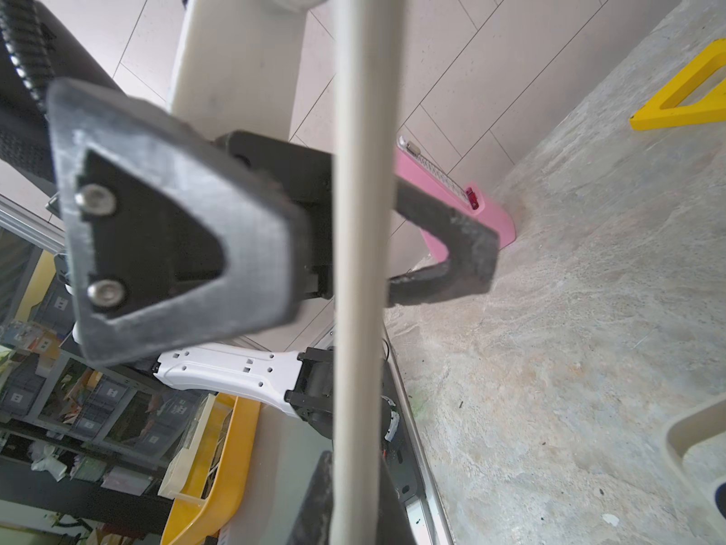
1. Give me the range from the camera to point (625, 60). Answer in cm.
Roughly 48.1 cm
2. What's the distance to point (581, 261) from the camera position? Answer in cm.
Roughly 35.9 cm
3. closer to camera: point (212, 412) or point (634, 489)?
Point (634, 489)
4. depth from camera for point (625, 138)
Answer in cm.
Roughly 40.7 cm
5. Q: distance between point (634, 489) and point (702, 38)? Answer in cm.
Roughly 49.3 cm
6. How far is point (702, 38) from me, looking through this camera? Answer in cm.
Roughly 40.6 cm
